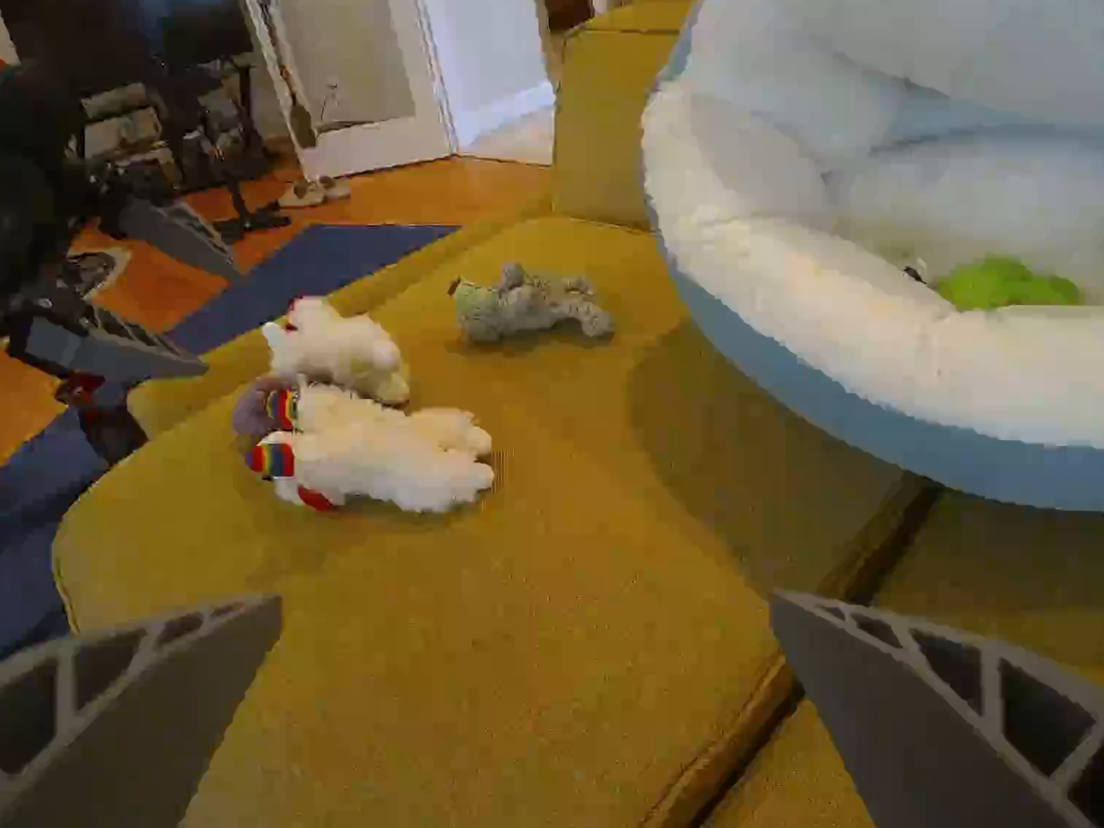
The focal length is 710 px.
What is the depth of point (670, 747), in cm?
35.9
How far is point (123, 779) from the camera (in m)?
0.074
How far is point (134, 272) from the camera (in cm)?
316.1
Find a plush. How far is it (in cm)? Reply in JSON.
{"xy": [528, 303], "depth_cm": 60.9}
